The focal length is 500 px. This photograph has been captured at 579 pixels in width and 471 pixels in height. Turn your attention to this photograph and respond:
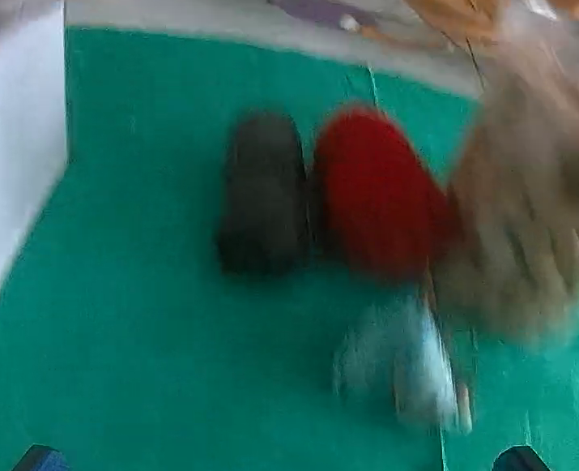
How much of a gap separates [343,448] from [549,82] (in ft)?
0.526

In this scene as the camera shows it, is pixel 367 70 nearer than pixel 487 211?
No

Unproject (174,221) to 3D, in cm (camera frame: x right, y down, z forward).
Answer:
(-5.5, -0.7, 23.5)

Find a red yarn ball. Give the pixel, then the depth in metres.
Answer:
(377, 191), 0.208 metres

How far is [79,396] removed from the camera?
0.160m

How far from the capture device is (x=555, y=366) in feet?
0.713

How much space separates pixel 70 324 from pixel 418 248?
143mm

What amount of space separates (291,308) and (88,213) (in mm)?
108

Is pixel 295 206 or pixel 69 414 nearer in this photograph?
pixel 69 414

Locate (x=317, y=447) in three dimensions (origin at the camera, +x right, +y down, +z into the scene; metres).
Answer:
(0.010, 0.074, 0.165)

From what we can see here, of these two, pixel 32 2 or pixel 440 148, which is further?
pixel 440 148

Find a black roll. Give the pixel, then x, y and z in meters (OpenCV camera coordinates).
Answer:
[264,191], at (-0.010, -0.018, 0.210)

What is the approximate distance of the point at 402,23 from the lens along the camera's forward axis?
7.521 feet

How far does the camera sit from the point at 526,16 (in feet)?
0.670

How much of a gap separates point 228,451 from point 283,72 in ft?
1.004

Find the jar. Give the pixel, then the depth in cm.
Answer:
(555,187), 17.4 cm

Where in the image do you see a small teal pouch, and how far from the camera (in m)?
(393, 370), 0.166 m

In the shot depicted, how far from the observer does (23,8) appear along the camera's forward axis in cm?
18.5

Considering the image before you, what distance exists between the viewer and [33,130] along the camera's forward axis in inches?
8.16

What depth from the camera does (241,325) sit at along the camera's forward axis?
19.8cm

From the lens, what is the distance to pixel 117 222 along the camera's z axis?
8.95 inches
